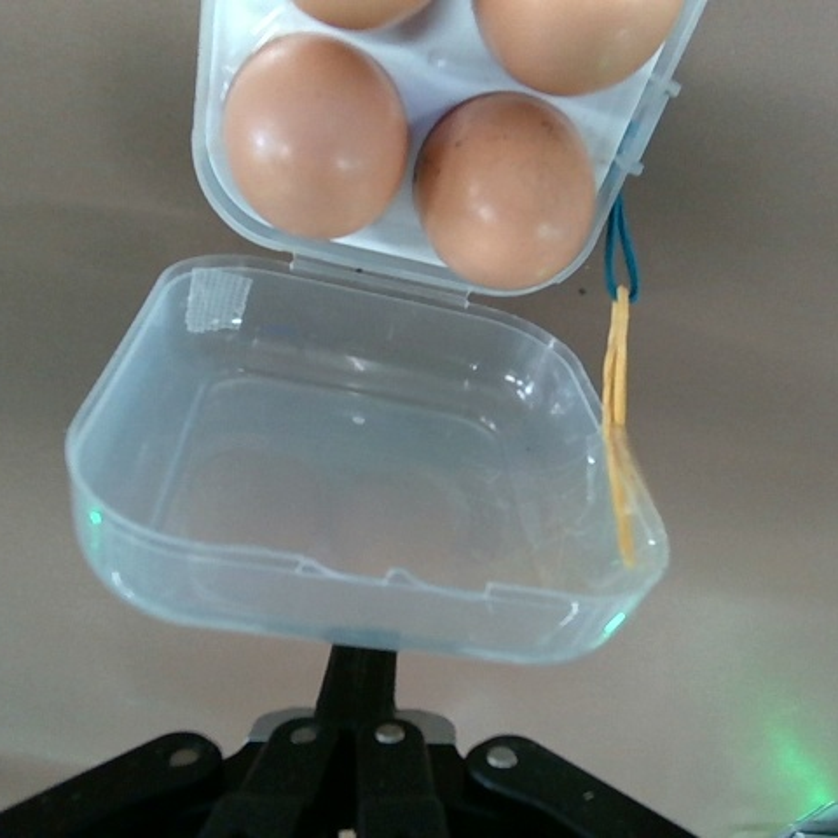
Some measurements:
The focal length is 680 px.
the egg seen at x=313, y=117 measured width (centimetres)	4.2
